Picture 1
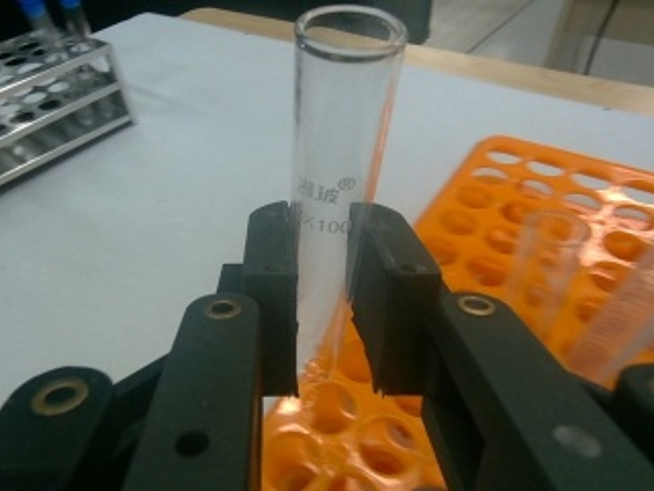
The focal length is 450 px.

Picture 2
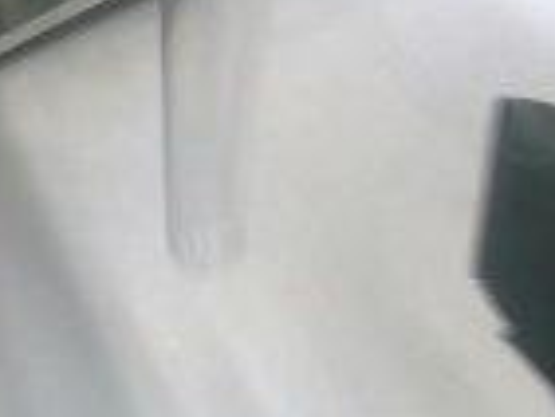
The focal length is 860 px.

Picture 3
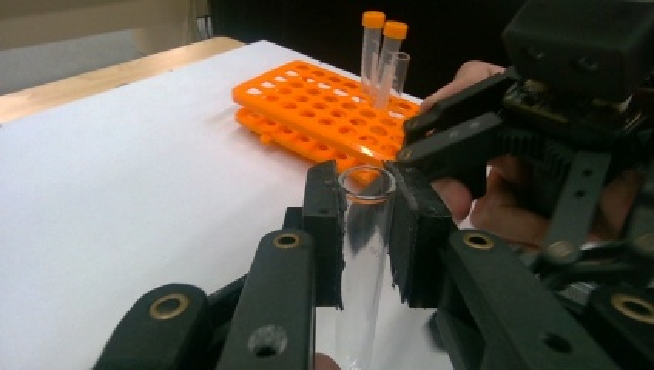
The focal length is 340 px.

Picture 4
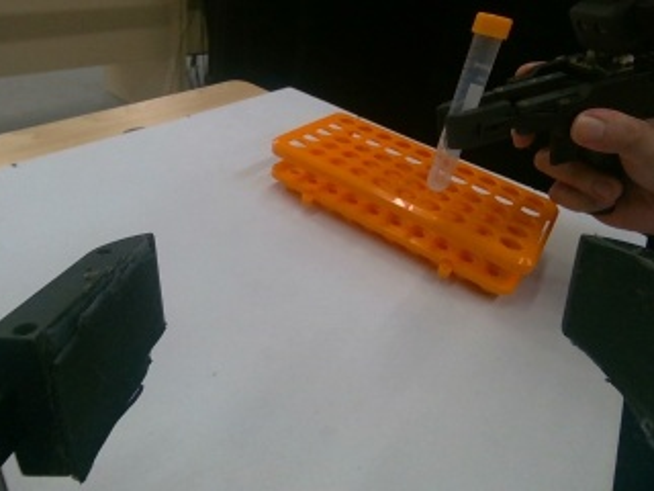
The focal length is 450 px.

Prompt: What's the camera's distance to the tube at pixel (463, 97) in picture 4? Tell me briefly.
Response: Estimated at 28.4cm.

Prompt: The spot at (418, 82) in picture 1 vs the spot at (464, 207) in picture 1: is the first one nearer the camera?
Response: No.

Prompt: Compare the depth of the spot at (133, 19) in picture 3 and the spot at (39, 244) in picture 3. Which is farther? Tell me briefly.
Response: Probably the spot at (133, 19) in picture 3.

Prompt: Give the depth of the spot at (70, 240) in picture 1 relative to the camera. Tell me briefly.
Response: 29.0cm or so.

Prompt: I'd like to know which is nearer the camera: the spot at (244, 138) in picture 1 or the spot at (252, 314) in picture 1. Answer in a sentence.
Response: Pretty sure it's the spot at (252, 314) in picture 1.

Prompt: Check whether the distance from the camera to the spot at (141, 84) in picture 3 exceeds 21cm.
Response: Yes.

